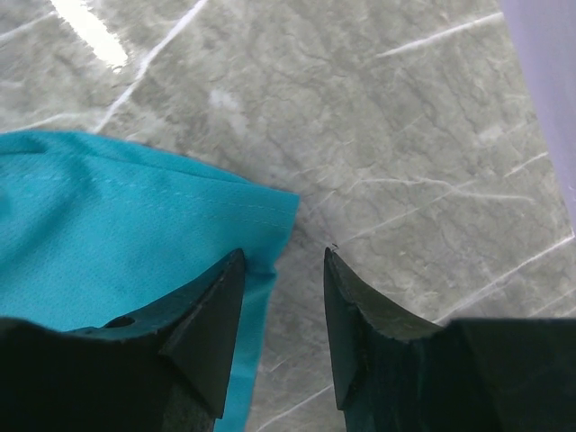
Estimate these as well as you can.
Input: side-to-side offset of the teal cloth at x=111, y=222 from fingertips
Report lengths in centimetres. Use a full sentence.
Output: Relative to the jaws, the side-to-side position of the teal cloth at x=111, y=222 is 6.2 centimetres left.
